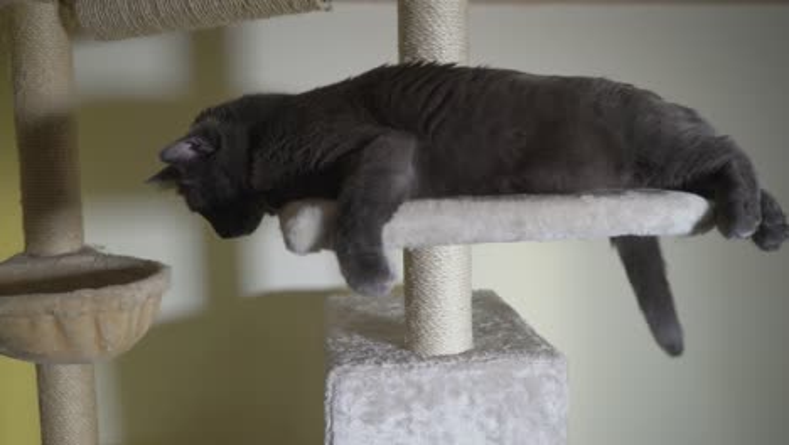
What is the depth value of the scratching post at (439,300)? ~112 centimeters.
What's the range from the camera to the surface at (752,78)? ~146 centimeters.
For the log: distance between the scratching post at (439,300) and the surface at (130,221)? ~53 centimeters.
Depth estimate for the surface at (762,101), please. ~147 centimeters.
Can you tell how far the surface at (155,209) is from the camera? ~144 centimeters.
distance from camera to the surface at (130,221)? ~144 centimeters.
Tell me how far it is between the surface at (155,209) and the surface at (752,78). ~85 centimeters.
